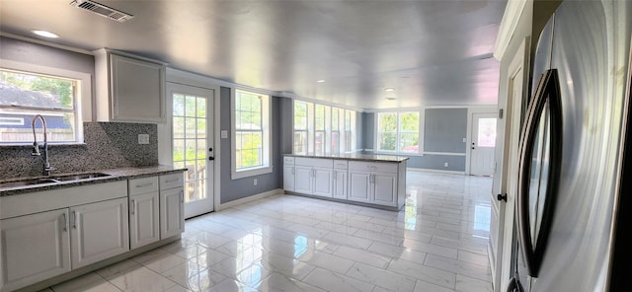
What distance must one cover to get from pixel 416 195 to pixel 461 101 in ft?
9.65

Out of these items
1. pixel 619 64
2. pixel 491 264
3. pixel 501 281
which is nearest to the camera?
pixel 619 64

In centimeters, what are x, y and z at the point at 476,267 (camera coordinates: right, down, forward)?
(150, 114, 262)

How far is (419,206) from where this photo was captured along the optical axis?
4.68 metres

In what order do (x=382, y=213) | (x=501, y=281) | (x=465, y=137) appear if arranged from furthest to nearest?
(x=465, y=137) > (x=382, y=213) > (x=501, y=281)

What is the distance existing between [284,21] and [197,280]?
7.22 feet

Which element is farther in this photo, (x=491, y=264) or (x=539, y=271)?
(x=491, y=264)

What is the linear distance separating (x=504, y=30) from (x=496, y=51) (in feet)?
2.02

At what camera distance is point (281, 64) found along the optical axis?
326 cm

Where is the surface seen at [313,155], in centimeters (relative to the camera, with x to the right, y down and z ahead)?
(-5, 18, 536)

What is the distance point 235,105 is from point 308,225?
7.58ft

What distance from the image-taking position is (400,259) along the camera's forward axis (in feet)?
9.00

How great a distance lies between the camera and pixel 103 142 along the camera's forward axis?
9.74 feet

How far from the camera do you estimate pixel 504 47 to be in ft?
7.64

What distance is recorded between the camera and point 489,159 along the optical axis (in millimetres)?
7648

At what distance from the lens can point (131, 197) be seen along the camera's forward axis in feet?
8.80

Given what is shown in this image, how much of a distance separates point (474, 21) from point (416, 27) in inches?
15.3

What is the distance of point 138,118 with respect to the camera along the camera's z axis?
3.00 m

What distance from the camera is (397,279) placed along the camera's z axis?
2.38 meters

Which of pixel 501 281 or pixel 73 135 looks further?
pixel 73 135

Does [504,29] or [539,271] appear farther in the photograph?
[504,29]

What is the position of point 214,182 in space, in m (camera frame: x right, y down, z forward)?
(-1.56, 0.56, 4.30)

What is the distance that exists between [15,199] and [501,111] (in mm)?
3946
